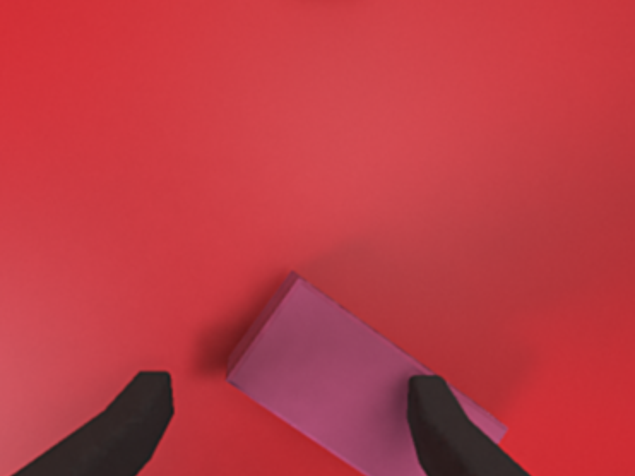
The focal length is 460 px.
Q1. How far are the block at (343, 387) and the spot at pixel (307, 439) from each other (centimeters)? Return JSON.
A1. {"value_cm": 3.5}

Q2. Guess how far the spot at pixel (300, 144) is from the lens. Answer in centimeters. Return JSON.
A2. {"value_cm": 14.6}

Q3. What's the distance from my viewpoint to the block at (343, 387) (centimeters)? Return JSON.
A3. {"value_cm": 12.6}

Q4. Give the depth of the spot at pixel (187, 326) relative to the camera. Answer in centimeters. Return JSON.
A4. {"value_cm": 14.2}

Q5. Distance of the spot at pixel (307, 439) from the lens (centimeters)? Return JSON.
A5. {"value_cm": 14.9}

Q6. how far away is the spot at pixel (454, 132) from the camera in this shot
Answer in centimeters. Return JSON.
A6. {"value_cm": 15.3}

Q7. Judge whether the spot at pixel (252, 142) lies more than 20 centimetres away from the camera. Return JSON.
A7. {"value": false}

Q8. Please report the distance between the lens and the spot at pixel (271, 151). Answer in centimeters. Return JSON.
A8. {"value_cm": 14.4}

